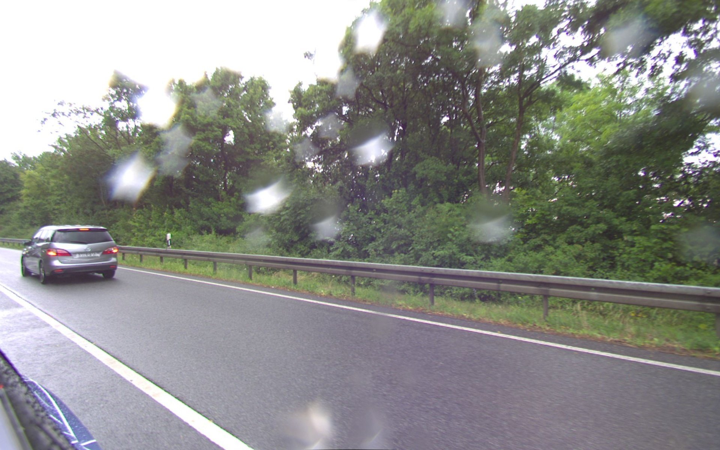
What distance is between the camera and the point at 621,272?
7.34 meters

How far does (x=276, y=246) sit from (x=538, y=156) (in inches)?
381

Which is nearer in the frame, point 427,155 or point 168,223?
point 427,155

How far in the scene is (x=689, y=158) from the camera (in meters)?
7.24

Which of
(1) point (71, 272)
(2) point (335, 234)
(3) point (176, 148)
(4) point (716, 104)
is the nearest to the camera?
(4) point (716, 104)

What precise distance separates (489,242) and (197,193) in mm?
17913

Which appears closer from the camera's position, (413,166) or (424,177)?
(424,177)

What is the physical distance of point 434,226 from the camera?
8951 mm

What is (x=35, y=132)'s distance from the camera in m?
24.1

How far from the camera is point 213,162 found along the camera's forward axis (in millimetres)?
22510

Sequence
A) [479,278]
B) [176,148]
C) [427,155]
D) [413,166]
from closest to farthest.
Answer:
[479,278] < [427,155] < [413,166] < [176,148]

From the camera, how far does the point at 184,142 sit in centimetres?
1856

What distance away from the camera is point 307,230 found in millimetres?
13315

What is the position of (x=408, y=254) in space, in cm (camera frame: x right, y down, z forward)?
(145, 80, 1008)

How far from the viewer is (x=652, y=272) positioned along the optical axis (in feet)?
22.6

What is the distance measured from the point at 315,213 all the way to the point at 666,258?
9.50 metres

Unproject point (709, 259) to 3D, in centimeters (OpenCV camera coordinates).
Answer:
(644, 63, 679)

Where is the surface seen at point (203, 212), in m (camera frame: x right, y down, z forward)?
(-7.63, -0.58, 18.84)

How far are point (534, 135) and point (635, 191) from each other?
4.39 metres

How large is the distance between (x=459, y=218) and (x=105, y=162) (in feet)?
110

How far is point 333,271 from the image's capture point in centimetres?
861

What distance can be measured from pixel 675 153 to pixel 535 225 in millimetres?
2926

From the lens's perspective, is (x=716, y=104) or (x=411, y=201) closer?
(x=716, y=104)
